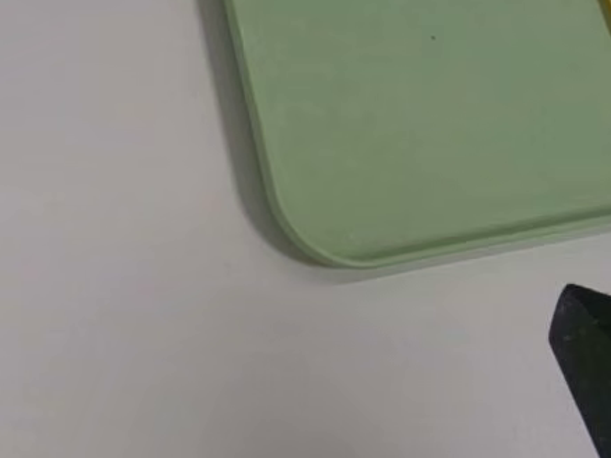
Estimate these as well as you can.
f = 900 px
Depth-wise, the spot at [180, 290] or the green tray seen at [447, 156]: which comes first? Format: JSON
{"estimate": "spot at [180, 290]"}

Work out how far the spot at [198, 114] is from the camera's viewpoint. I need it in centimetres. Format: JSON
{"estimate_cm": 33.4}

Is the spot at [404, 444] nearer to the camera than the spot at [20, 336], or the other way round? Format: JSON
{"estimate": "spot at [20, 336]"}

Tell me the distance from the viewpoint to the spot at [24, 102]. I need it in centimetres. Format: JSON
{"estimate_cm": 30.9}

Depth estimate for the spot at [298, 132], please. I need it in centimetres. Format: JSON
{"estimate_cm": 34.6}

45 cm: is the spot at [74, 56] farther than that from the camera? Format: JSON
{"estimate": false}

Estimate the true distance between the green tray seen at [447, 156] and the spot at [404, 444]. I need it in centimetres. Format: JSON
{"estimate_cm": 11.4}

